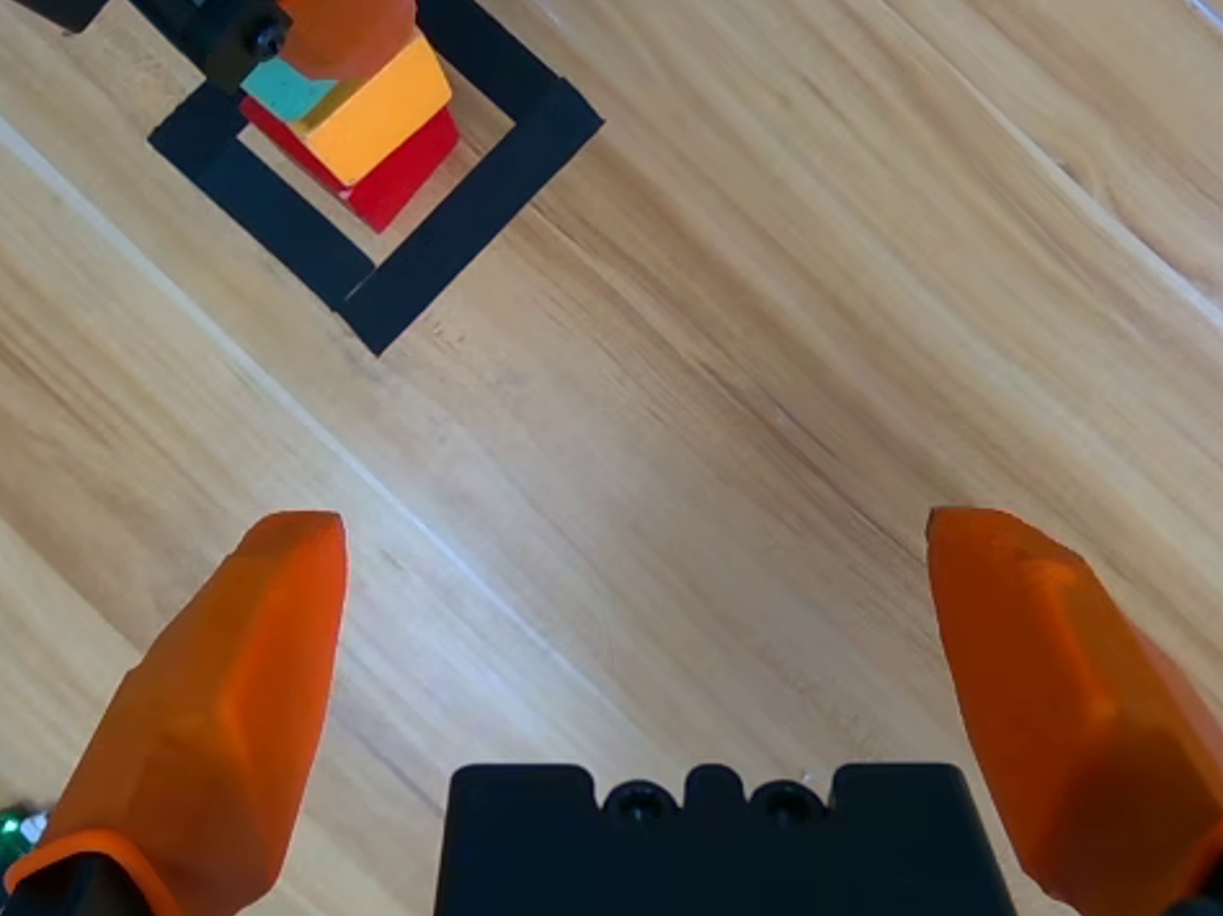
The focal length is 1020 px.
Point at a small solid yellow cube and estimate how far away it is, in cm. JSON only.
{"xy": [354, 130], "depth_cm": 25.2}
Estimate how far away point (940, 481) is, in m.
0.31
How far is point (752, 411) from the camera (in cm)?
31.4
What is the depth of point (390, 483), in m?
0.32
